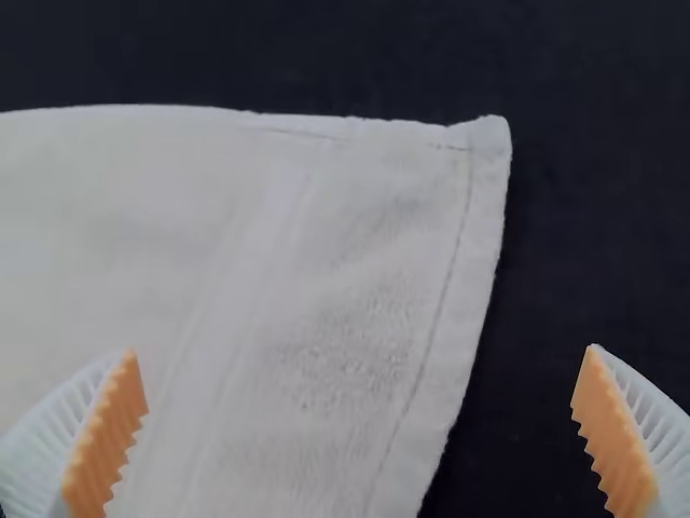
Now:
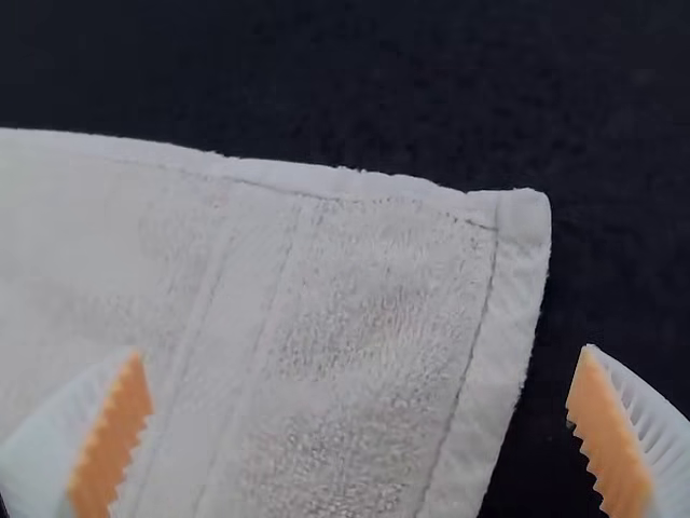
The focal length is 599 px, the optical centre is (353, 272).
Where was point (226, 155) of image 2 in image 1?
[259, 113]
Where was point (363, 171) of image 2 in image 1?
[367, 119]
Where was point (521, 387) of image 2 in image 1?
[496, 265]
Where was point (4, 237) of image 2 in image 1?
[65, 197]
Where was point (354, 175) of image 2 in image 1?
[359, 122]
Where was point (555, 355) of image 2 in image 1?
[522, 241]
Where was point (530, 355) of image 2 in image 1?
[502, 241]
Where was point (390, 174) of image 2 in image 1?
[388, 120]
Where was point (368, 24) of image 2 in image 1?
[367, 14]
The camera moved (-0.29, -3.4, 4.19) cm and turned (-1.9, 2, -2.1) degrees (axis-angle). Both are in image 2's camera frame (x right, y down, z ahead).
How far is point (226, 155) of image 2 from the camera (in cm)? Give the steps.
Same point in image 1: (259, 113)
Lens distortion: small
Corrected for the turn = (259, 113) rotated by (1.9, -2, 2.1) degrees = (243, 87)
Shift in y = 87 - 155 = -68 px
Pixels from centre = 87 - 272 = -185 px
Depth = (focal length · move down - pixels from centre · move ahead) / shift = (599 · (-3.4) - (-185) · 4.19) / (-68) = (-2036.6 - (-775.15)) / (-68) = -1261.45 / (-68) = 18.6 cm
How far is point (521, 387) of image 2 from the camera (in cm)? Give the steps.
Same point in image 1: (496, 265)
Lens distortion: too large to triangulate
Estimated depth ≈ 13.5 cm
